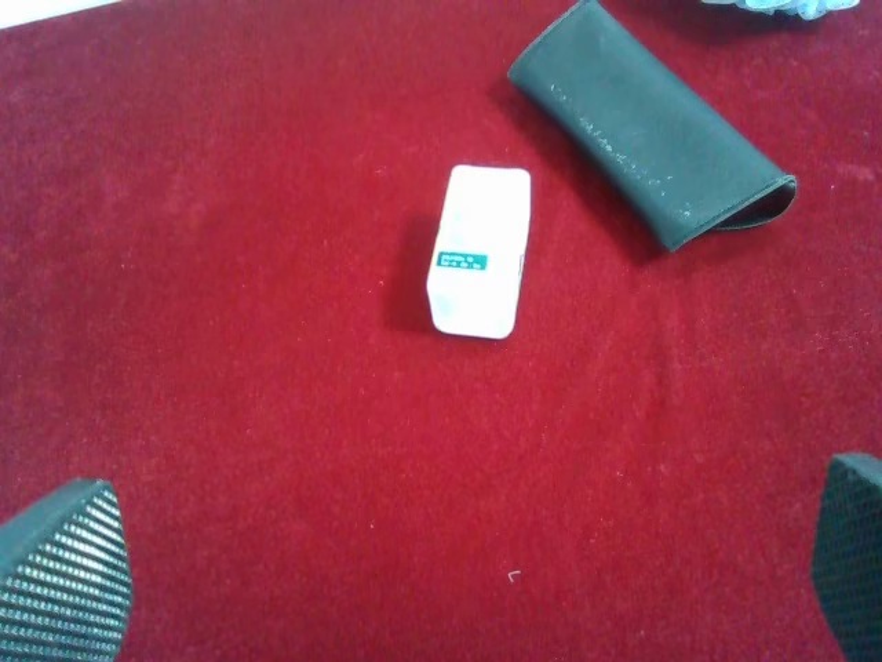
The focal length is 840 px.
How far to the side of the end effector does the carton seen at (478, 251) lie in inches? right 0.6
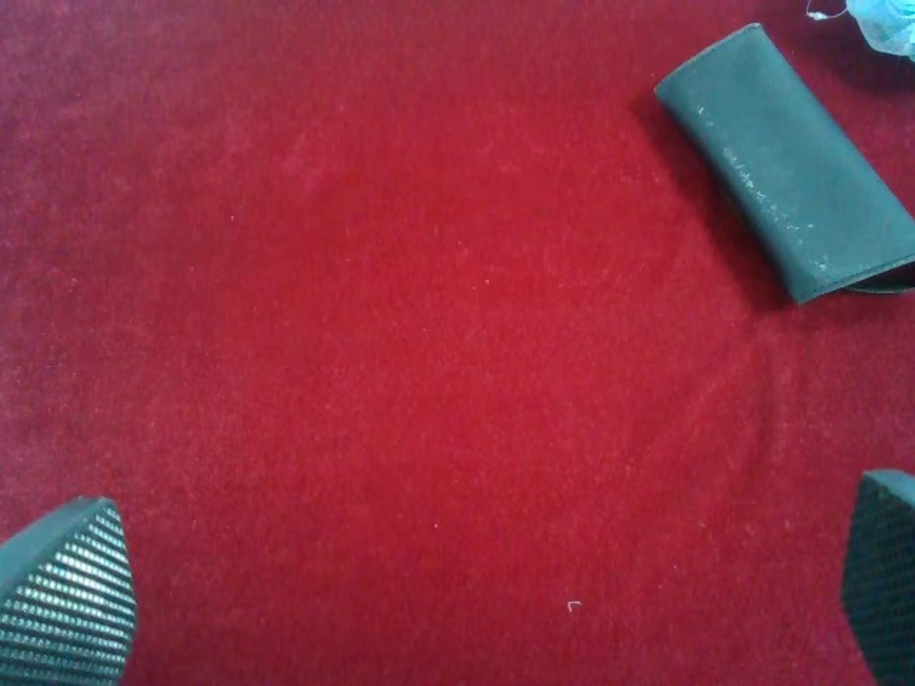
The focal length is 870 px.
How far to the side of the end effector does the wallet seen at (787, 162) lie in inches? right 6.5
